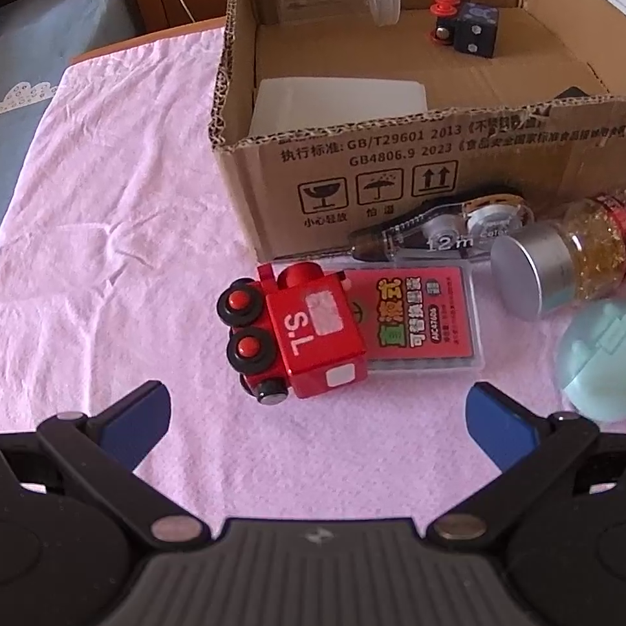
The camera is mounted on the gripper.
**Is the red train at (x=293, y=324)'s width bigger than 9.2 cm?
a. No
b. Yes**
a

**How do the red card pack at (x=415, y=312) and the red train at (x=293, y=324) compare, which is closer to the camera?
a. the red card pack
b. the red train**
b

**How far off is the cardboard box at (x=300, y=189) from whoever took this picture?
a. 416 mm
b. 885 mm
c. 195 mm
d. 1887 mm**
c

